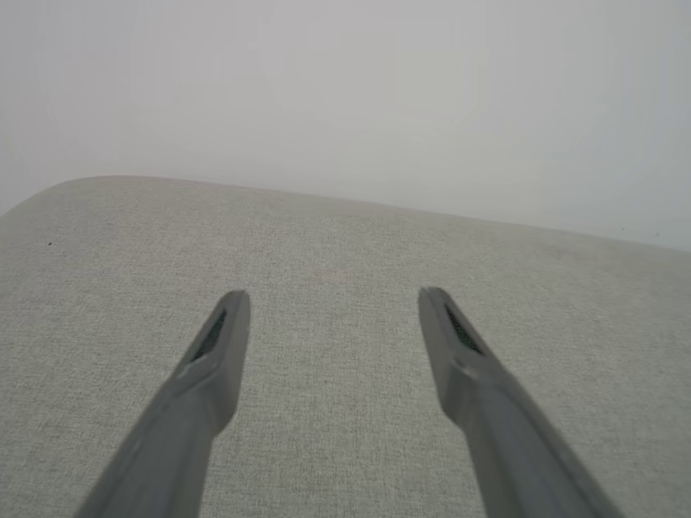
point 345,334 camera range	12 inches.
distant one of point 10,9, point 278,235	Point 10,9.
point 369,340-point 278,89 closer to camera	Point 369,340.
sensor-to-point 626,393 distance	11 inches.
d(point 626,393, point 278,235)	12 inches.
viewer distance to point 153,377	10 inches.
